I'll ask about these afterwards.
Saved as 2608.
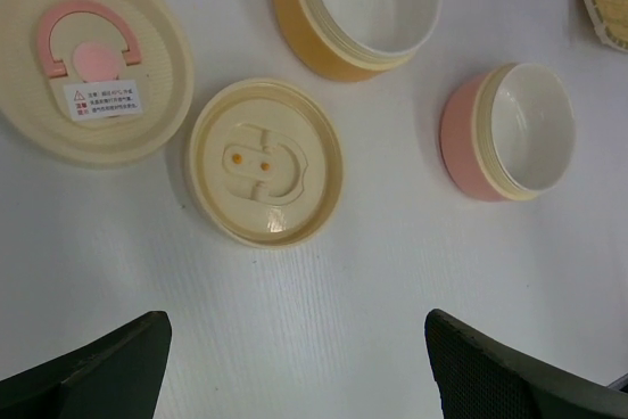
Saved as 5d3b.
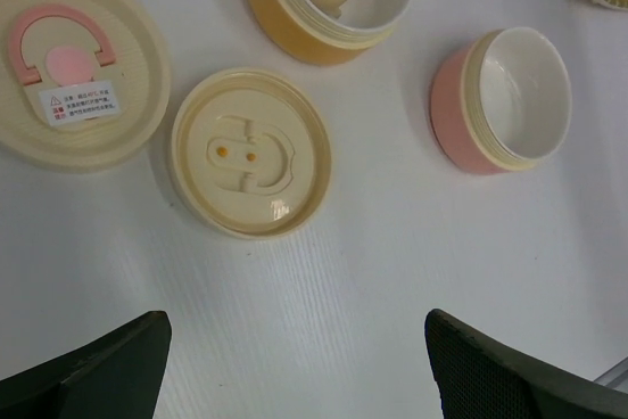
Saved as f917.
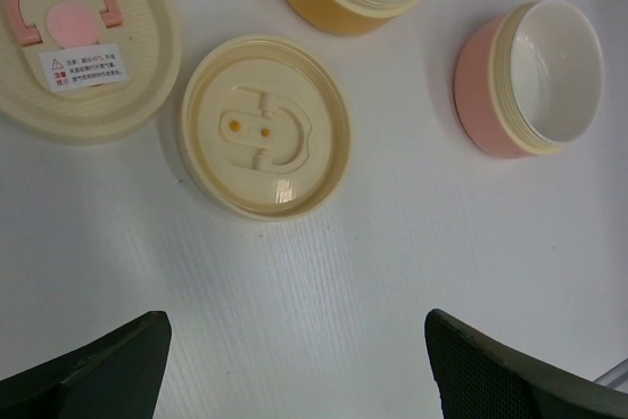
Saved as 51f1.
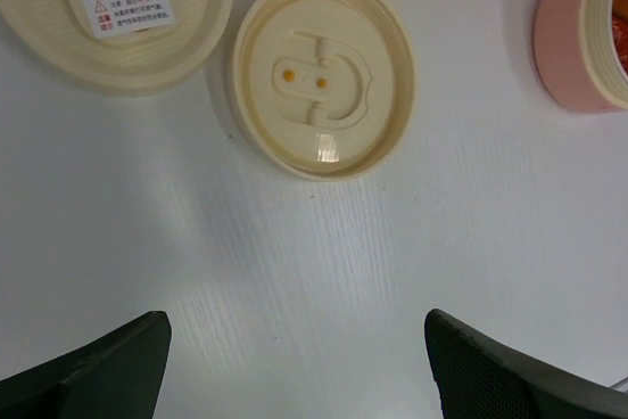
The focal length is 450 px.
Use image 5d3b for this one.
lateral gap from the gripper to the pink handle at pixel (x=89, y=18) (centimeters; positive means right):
-12.0
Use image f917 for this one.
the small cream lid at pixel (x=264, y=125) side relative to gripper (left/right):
left
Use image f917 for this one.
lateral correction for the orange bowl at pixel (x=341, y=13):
right
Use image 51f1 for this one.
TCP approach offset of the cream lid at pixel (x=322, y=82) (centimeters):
17.2
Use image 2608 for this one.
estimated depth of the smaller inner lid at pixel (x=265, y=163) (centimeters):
31.2
